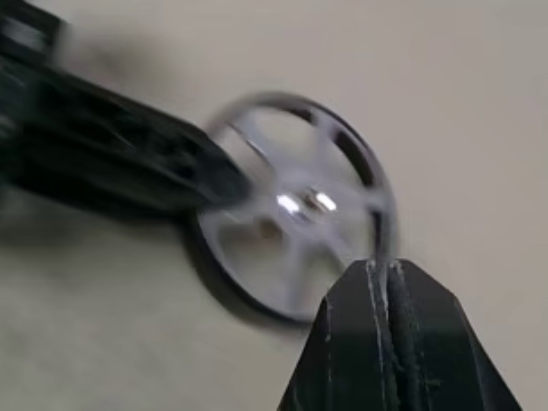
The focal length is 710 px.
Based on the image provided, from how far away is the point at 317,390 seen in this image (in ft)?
0.23

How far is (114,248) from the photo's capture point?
236mm

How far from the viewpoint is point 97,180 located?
0.21 m

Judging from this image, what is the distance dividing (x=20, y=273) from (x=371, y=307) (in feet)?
0.55

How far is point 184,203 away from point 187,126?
25mm

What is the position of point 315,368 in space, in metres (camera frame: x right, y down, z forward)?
(0.004, 0.017, 0.074)

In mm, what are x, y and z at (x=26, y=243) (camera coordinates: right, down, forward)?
(-78, 12, 228)

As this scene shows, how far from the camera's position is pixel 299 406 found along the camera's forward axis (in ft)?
0.24

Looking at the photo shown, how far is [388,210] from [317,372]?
0.20 meters

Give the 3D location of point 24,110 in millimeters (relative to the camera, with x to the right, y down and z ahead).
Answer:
(-66, -26, 191)

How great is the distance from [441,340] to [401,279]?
12 mm

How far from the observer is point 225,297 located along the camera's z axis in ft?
0.78

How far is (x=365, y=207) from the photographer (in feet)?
0.89

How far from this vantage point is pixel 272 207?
0.26 metres

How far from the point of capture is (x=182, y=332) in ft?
0.74

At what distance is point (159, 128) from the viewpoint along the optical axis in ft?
0.72

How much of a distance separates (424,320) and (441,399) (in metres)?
0.01
